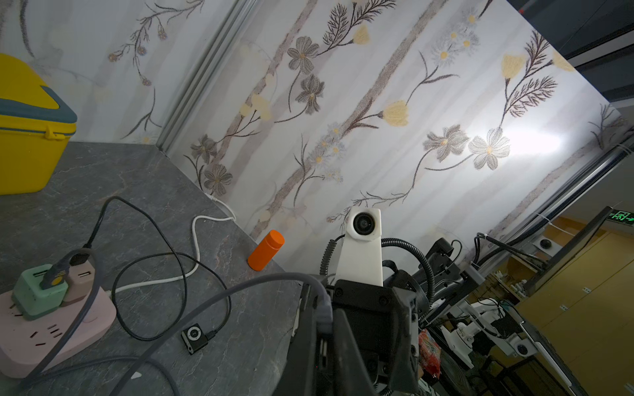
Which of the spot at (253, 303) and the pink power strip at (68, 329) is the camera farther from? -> The spot at (253, 303).
